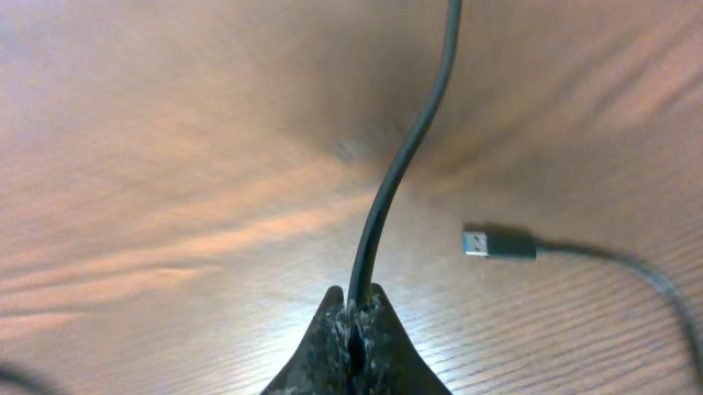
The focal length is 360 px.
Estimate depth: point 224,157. approx. 23.4 cm
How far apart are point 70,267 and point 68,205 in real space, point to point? approx. 4.3 cm
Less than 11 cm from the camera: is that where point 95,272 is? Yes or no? no
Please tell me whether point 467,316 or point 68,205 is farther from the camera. point 68,205
